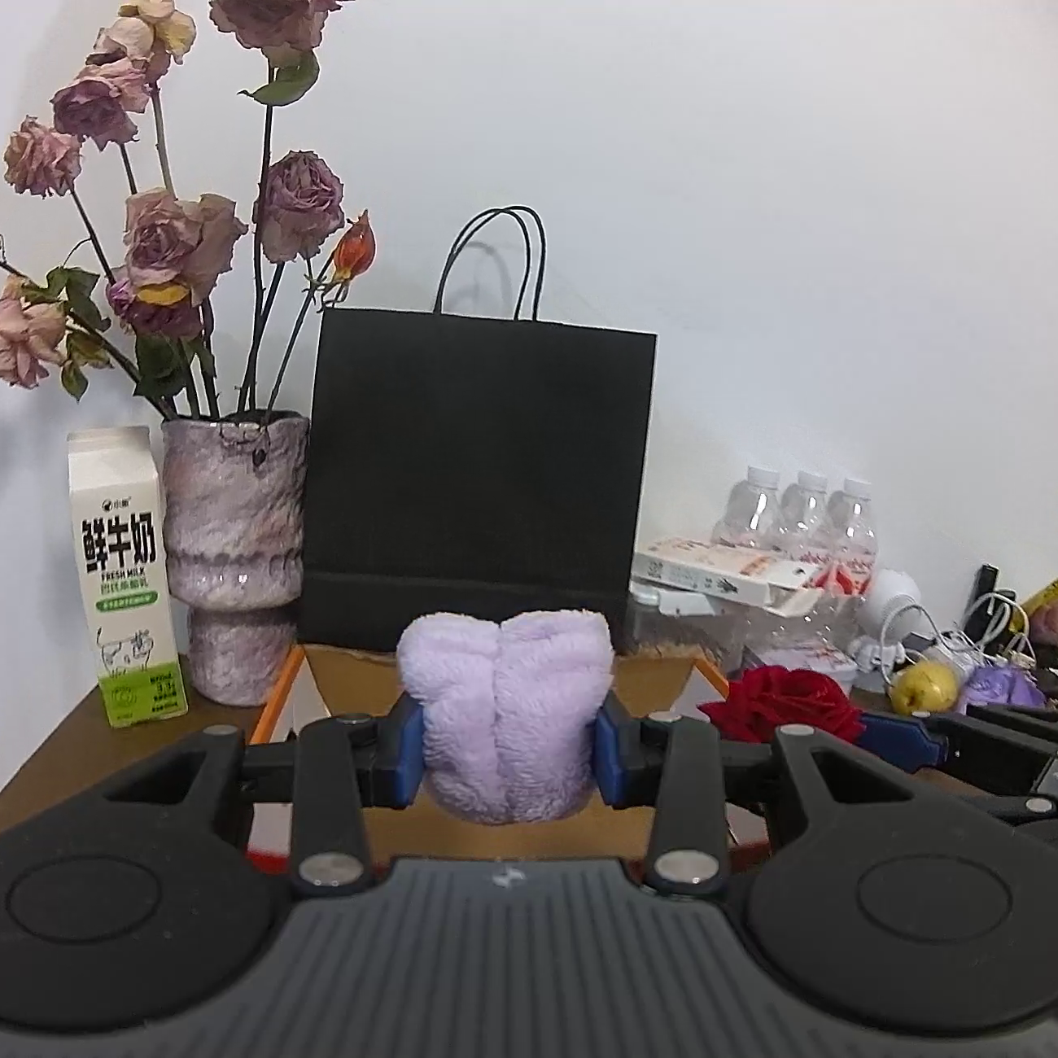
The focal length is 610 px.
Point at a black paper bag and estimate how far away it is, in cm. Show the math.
Pixel: (478, 481)
Endpoints: (307, 476), (640, 500)
Apparent span = sqrt((640 - 307)^2 + (500 - 476)^2) = 334 px
Actual span ≈ 24.9 cm
Depth = focal length * actual span / apparent span = 610 * 24.9 / 334 = 45.5 cm
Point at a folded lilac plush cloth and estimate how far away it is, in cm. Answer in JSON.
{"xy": [506, 713], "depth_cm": 12.3}
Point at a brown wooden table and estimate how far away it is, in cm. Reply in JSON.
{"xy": [50, 766], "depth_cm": 33.4}
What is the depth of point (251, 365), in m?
0.39
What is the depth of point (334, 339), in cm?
41.4
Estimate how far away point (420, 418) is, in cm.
43.2
